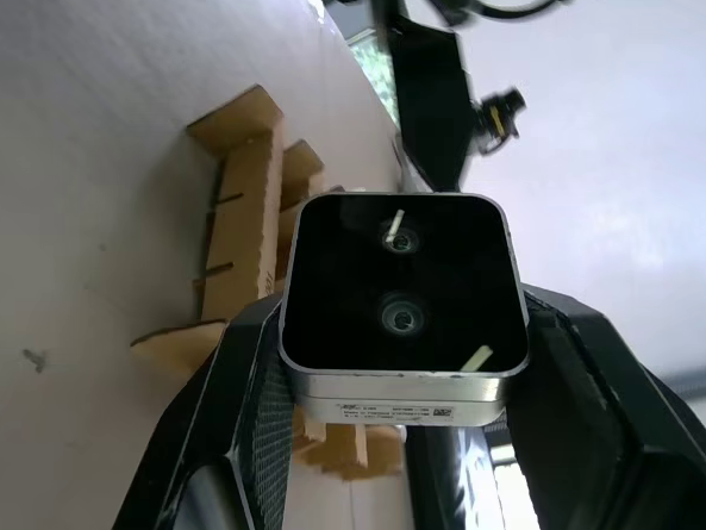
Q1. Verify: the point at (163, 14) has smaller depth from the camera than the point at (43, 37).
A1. No.

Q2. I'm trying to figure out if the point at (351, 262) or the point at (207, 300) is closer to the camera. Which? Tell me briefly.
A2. The point at (351, 262), it seems.

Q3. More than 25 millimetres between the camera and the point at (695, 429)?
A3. Yes.

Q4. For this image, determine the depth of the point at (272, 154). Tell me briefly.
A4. The point at (272, 154) sits about 266 millimetres away.

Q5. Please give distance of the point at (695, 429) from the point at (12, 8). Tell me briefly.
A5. That's roughly 256 millimetres.

